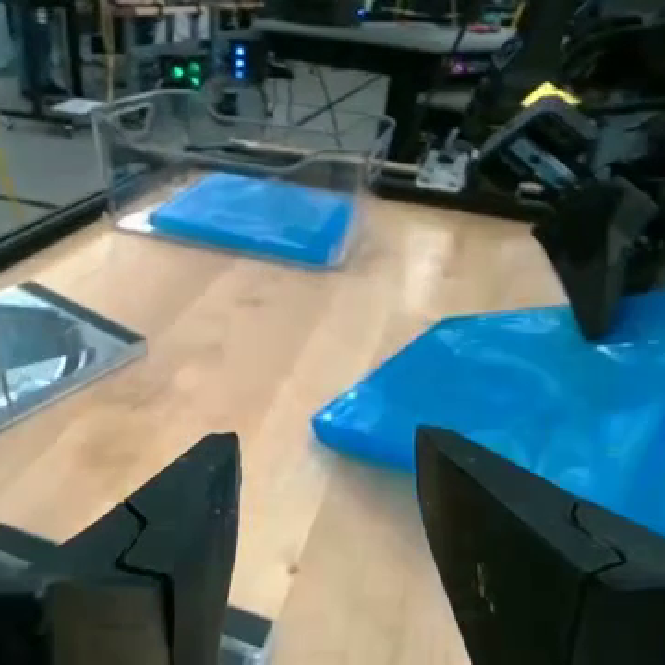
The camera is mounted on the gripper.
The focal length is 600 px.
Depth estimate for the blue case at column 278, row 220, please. roughly 555mm
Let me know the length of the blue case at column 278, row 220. roughly 172mm
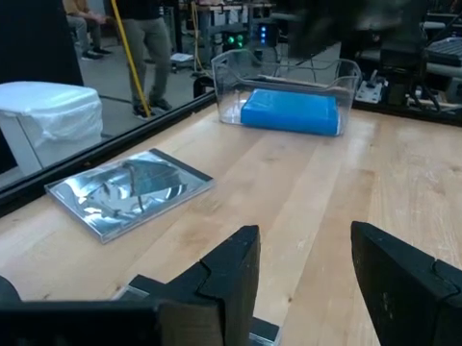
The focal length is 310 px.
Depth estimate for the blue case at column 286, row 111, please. roughly 541mm
